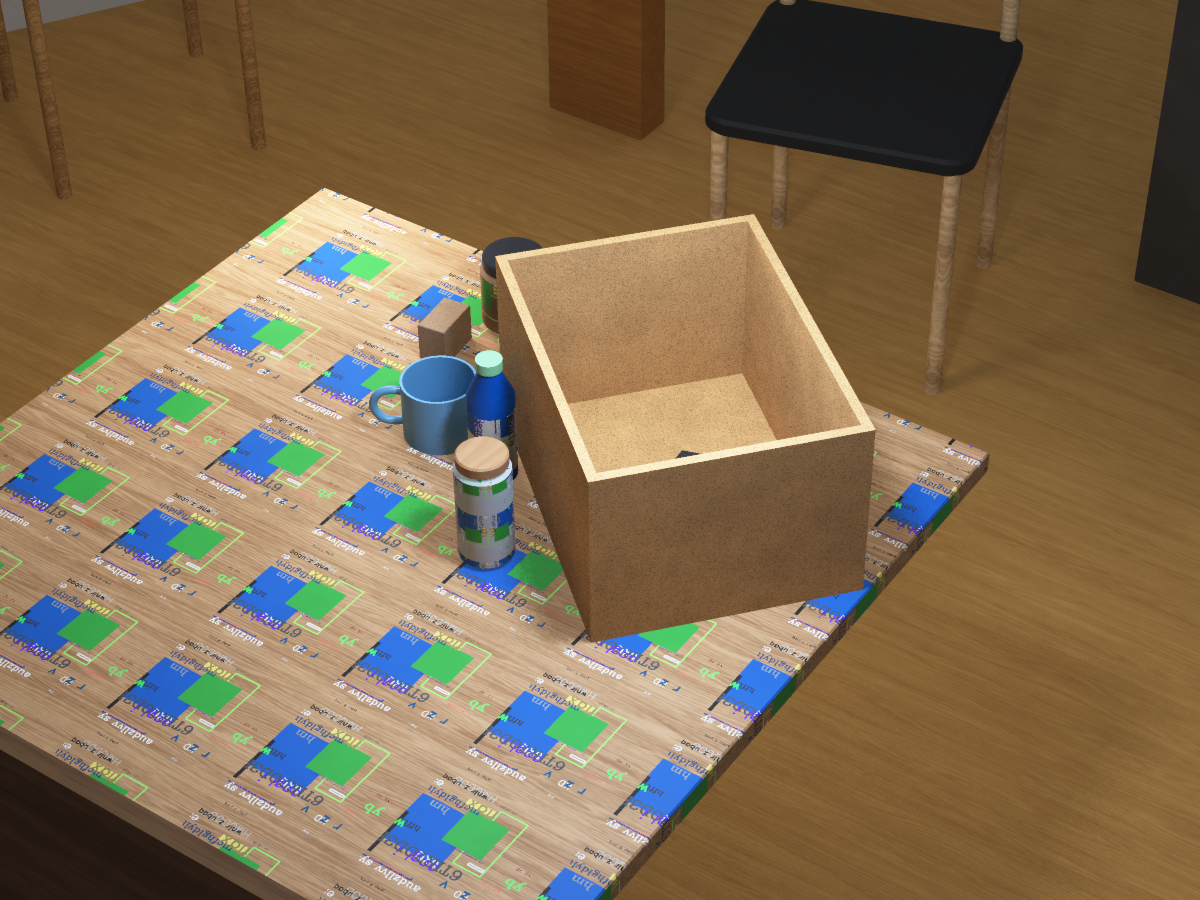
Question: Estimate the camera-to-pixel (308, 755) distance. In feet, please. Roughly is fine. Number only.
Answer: 8

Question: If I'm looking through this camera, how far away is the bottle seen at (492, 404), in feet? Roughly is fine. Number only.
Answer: 9

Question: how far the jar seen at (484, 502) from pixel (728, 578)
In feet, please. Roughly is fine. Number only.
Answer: 1

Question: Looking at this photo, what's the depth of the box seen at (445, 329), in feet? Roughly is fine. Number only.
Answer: 10

